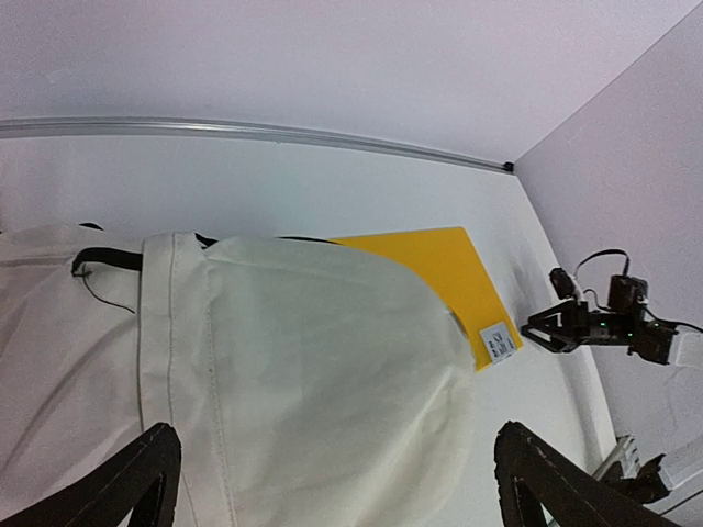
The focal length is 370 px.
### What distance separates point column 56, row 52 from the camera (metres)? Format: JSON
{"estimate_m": 0.315}

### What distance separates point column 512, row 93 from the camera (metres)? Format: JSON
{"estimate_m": 0.631}

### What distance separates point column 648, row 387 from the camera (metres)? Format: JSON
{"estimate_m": 0.597}

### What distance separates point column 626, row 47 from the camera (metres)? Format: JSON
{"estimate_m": 0.533}

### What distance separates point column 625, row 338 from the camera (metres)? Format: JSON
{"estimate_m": 0.490}

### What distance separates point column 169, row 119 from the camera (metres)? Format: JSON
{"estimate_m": 0.481}

